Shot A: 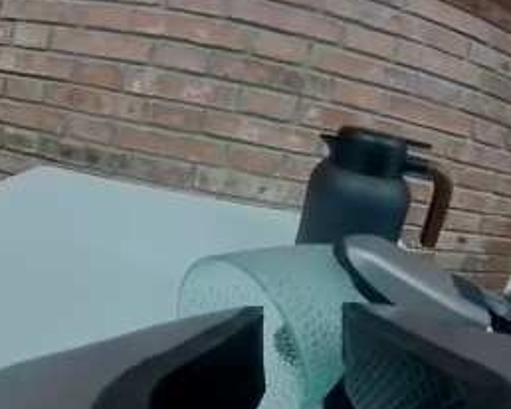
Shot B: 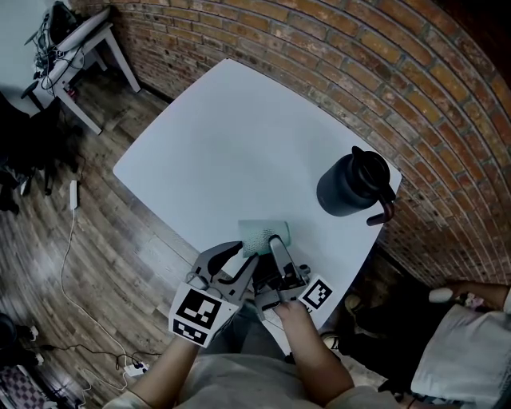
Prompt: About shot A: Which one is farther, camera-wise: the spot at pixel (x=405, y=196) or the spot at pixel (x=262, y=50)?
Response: The spot at pixel (x=262, y=50).

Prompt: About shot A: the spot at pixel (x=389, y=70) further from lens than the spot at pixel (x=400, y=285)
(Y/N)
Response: Y.

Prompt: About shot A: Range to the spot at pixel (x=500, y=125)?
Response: Approx. 56 centimetres.

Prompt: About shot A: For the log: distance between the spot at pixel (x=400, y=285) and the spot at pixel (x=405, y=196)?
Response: Approx. 24 centimetres.

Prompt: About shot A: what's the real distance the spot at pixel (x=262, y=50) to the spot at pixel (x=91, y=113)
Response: Approx. 38 centimetres.

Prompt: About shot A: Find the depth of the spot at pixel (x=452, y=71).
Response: Approx. 53 centimetres.

